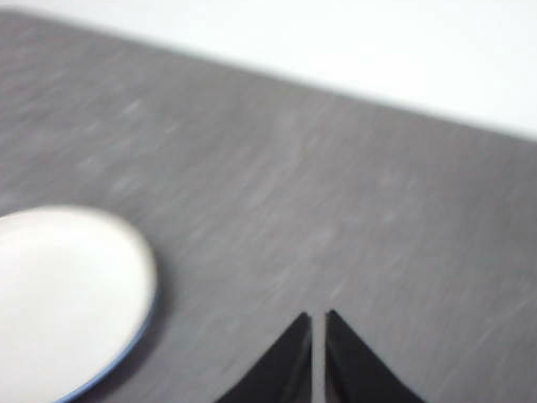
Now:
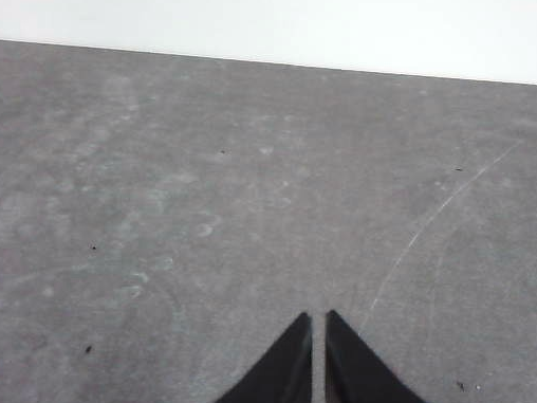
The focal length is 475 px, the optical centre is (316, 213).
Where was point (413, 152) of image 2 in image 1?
[513, 242]
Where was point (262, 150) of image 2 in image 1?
[387, 217]
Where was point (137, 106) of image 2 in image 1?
[299, 151]
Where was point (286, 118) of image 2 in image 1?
[413, 183]
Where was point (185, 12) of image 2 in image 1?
[349, 58]
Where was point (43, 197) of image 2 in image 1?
[232, 237]
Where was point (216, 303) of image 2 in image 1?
hidden
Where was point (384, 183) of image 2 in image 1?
[478, 271]
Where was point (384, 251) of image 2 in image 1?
[460, 340]
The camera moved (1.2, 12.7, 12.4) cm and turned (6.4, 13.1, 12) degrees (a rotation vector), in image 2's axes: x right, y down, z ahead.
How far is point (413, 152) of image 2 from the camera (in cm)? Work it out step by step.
Same point in image 1: (513, 242)
Lens distortion: small
Without the rotation = (513, 242) rotated by (-6.4, -13.1, -12) degrees = (404, 263)
Disparity in y = 263 - 152 = 111 px
Pixels from centre = 263 - 213 = 50 px
Depth = (focal length * move down - pixels from centre * move ahead) / disparity = (475 * 12.7 - 50 * 12.4) / 111 = (6032.5 - 620) / 111 = 5412.5 / 111 = 48.8 cm
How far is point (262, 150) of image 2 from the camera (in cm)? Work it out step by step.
Same point in image 1: (387, 217)
Lens distortion: small
Without the rotation = (387, 217) rotated by (-6.4, -13.1, -12) degrees = (283, 266)
Disparity in y = 266 - 150 = 116 px
Pixels from centre = 266 - 213 = 53 px
Depth = (focal length * move down - pixels from centre * move ahead) / disparity = (475 * 12.7 - 53 * 12.4) / 116 = (6032.5 - 657.2) / 116 = 5375.3 / 116 = 46.3 cm
